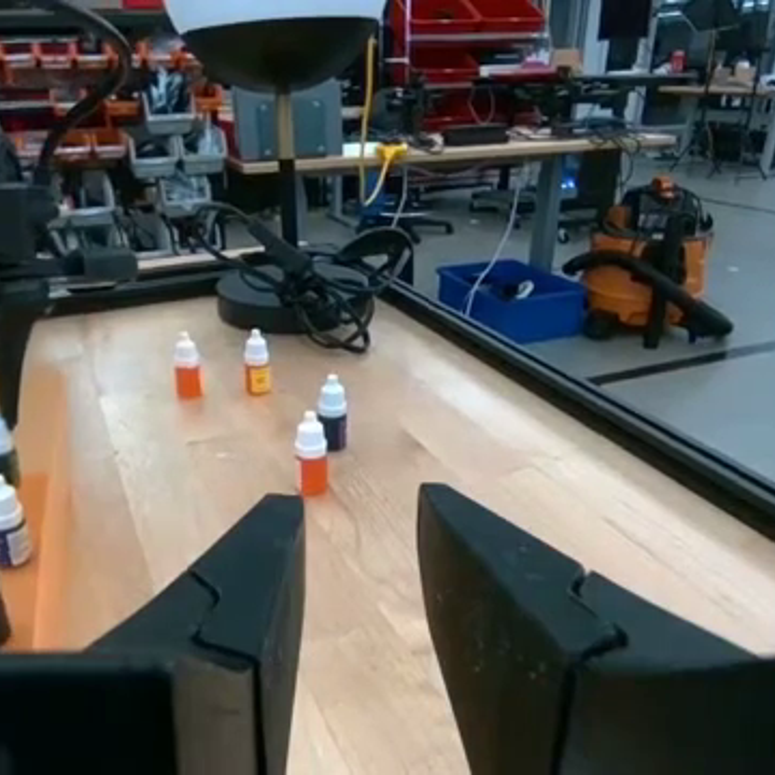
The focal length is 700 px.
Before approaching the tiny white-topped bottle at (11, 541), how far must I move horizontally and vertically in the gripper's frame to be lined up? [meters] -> 0.152 left, 0.135 down
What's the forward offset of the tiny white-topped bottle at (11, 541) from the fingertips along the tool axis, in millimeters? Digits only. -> 201
